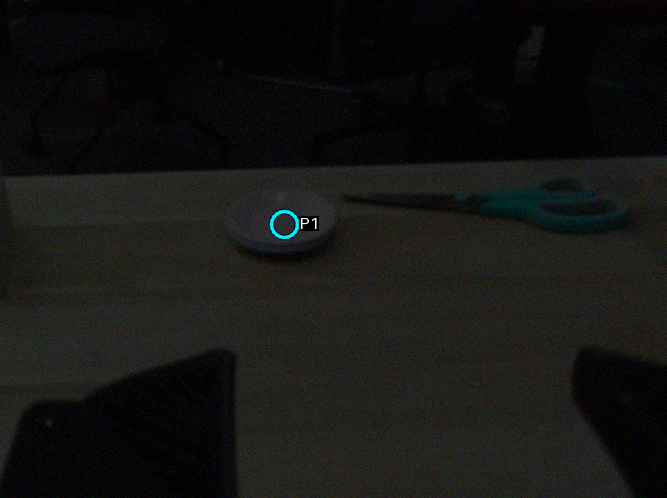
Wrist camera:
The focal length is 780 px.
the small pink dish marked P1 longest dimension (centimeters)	7.9
